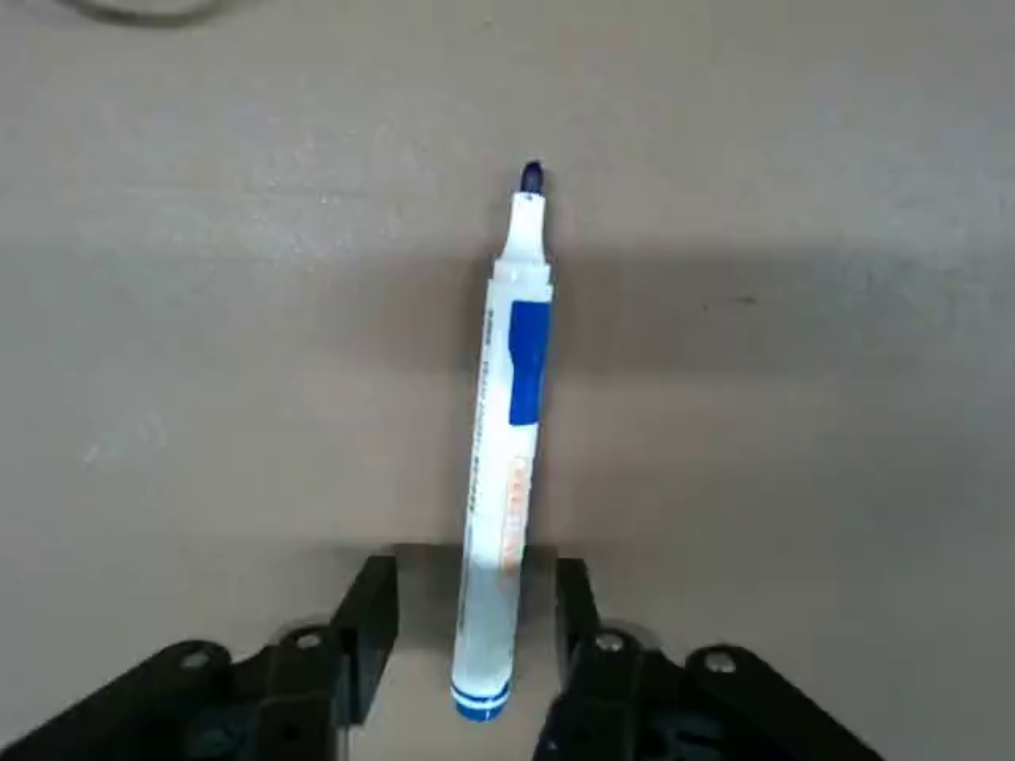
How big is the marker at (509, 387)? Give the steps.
True span: about 13.6 cm
Edges: (475, 720), (533, 162)
Span in pixels = sqrt((533 - 475)^2 + (720 - 162)^2) = 561 px
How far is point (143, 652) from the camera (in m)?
0.166
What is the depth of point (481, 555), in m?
0.147
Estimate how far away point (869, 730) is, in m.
0.169
